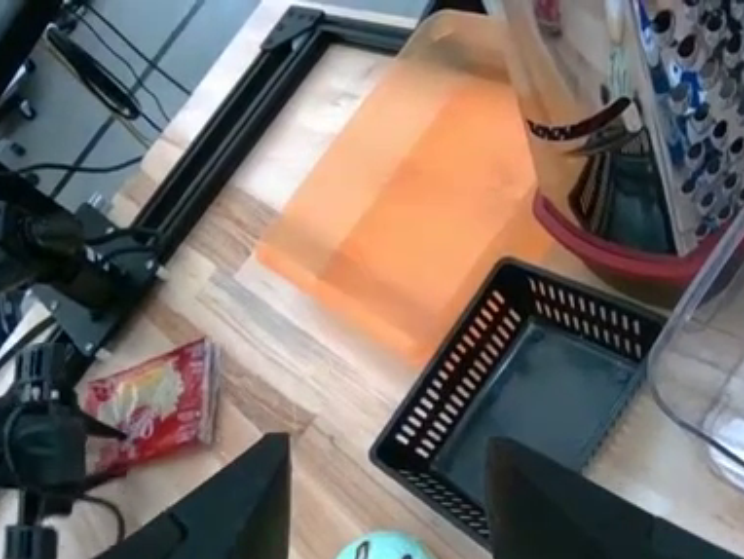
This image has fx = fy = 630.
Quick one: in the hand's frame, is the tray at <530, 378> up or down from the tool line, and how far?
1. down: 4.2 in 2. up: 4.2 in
1.

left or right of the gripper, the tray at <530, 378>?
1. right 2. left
1.

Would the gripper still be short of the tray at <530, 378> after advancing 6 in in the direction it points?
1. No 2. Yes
2.

